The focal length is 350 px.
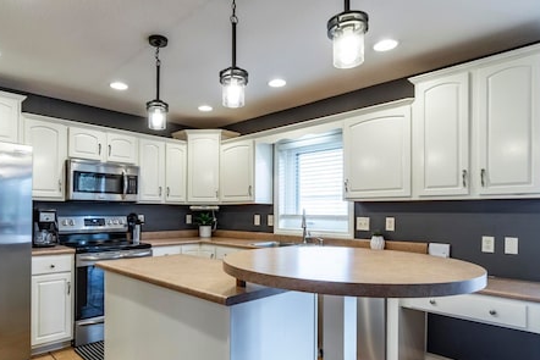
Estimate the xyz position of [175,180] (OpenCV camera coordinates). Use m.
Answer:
(-1.18, 0.01, 4.27)

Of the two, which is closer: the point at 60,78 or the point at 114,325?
the point at 114,325

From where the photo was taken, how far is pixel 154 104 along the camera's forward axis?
2.09 m

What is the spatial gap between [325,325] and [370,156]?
82.8 inches

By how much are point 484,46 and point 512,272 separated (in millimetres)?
1613

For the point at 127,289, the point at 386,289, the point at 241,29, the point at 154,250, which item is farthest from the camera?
the point at 154,250

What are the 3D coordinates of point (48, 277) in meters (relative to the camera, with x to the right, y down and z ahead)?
(-1.95, 0.86, 2.86)

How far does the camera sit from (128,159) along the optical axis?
3845 millimetres

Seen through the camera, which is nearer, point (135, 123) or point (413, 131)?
point (413, 131)

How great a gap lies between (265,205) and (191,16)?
2.50m

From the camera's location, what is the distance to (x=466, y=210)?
113 inches

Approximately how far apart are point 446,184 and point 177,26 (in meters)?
2.15

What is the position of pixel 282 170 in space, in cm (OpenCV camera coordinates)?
(13, -10, 417)

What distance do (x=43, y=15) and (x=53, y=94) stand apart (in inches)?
63.2

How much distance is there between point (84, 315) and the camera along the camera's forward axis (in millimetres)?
3042

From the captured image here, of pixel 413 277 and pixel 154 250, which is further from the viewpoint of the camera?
pixel 154 250

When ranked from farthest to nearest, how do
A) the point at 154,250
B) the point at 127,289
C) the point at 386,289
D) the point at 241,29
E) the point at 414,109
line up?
the point at 154,250, the point at 414,109, the point at 241,29, the point at 127,289, the point at 386,289

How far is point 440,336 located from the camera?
9.54ft

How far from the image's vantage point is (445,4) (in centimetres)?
221

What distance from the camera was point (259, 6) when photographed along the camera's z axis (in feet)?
7.02

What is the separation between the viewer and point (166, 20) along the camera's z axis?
7.32ft

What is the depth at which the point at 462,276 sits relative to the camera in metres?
1.08

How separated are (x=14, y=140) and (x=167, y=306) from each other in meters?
2.39
